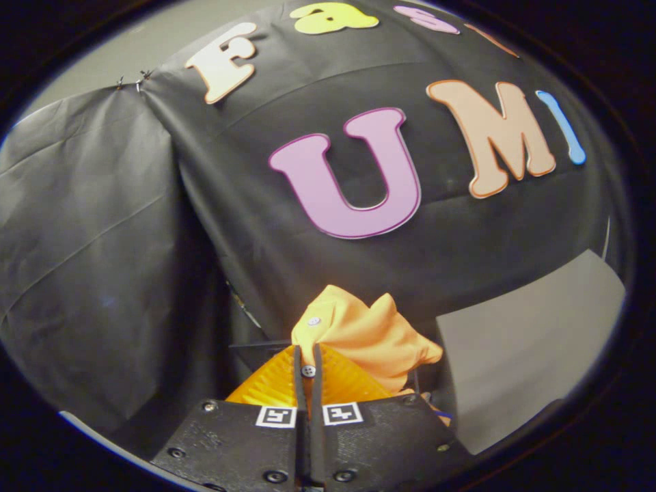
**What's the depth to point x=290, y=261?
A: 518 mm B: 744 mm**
A

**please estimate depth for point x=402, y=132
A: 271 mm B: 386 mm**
B

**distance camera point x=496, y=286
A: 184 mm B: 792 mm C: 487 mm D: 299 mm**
C

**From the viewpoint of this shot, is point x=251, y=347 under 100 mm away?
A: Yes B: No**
B

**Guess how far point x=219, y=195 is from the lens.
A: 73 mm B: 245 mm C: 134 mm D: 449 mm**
D

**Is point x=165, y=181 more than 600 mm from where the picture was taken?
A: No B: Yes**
A

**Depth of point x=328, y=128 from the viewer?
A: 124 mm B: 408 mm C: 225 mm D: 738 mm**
B

